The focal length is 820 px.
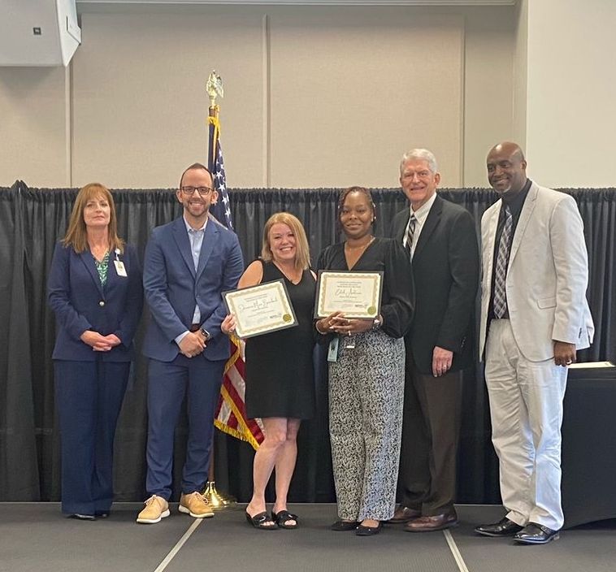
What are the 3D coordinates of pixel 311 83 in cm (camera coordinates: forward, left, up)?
(550, -2, 136)

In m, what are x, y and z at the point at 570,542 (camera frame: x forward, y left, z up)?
(3.62, -1.15, -1.13)

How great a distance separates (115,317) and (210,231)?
0.65 meters

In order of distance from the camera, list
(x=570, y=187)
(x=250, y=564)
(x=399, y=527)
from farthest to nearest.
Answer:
1. (x=570, y=187)
2. (x=399, y=527)
3. (x=250, y=564)

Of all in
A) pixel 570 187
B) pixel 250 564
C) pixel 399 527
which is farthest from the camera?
pixel 570 187

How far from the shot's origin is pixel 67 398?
4.14 metres

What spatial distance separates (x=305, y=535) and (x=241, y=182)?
2536mm

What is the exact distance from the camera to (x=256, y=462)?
3959 mm

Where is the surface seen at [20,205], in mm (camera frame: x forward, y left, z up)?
(4855, 1696, 477)

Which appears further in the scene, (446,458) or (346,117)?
(346,117)

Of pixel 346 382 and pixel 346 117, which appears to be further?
pixel 346 117

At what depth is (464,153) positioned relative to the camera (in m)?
5.49

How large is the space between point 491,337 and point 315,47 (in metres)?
2.60

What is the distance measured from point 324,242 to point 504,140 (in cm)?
149

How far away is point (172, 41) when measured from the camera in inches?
217

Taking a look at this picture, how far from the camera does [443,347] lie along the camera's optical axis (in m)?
3.81

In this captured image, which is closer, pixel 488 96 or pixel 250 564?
pixel 250 564

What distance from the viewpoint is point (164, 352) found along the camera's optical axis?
4.09 metres

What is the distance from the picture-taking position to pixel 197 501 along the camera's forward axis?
165 inches

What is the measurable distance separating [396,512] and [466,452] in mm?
830

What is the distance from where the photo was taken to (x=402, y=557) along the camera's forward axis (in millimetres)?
3395

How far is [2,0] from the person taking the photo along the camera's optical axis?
16.6 ft

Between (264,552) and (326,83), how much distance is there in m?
3.21
